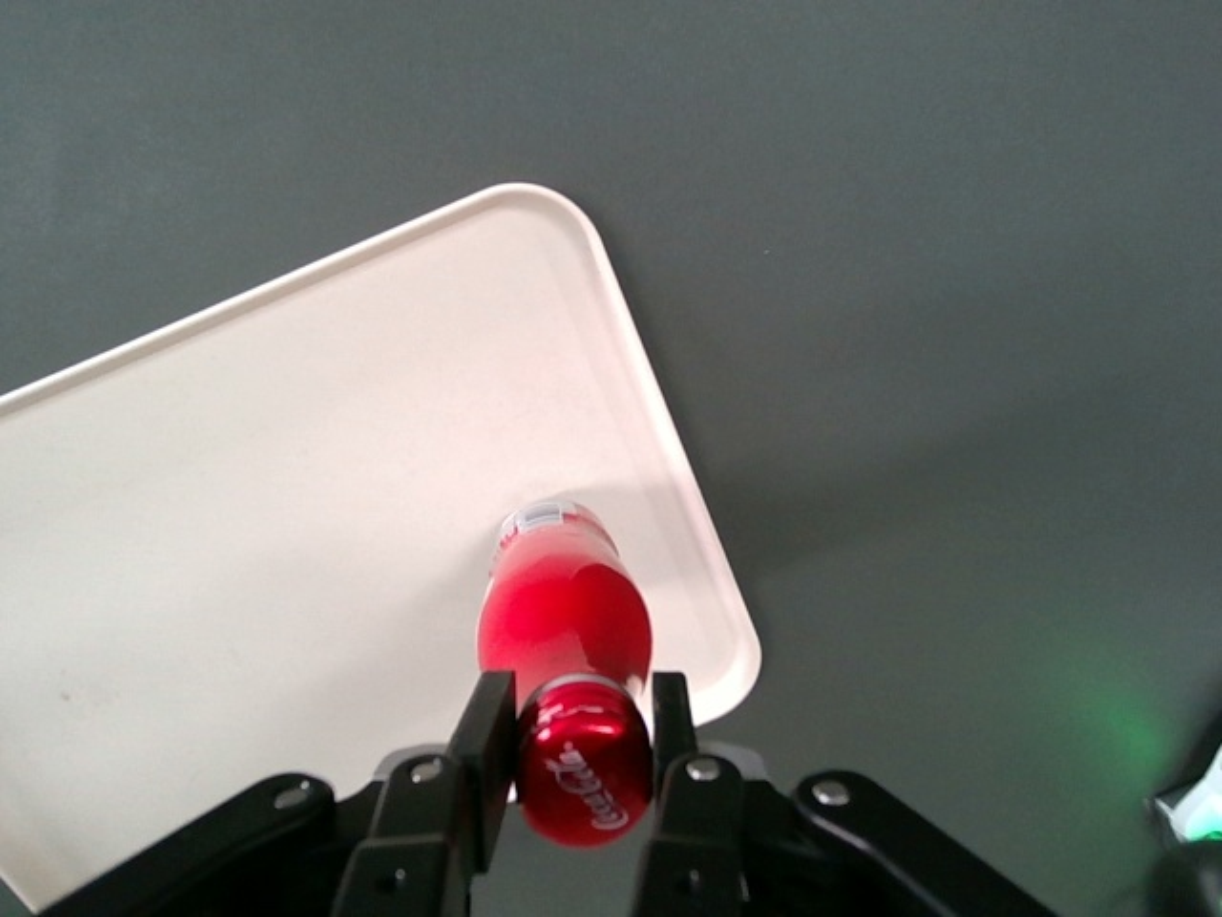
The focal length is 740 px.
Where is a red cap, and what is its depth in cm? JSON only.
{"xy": [587, 759], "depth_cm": 13.3}
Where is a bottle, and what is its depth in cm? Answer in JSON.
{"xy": [562, 619], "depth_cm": 18.2}
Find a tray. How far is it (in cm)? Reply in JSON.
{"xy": [256, 501], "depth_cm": 31.2}
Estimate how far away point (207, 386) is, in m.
0.30
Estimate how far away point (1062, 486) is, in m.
0.36
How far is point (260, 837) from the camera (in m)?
0.09
